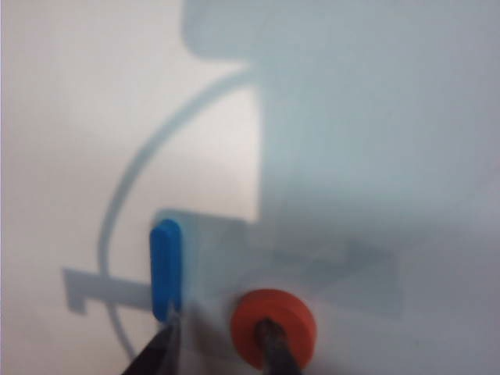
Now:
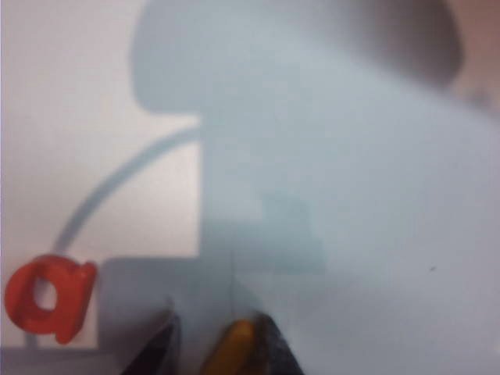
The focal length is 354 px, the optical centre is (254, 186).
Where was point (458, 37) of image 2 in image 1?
out of view
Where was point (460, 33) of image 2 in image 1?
out of view
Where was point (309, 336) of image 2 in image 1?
out of view
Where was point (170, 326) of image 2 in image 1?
on the gripper
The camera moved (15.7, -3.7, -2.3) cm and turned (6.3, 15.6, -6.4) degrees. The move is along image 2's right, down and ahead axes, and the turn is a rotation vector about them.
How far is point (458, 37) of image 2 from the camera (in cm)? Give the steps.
Match in image 1: out of view, so can't triangulate
Depth by eye ~ 8.8 cm
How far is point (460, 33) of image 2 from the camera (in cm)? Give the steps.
Match in image 1: out of view, so can't triangulate
Depth by eye ~ 8.8 cm
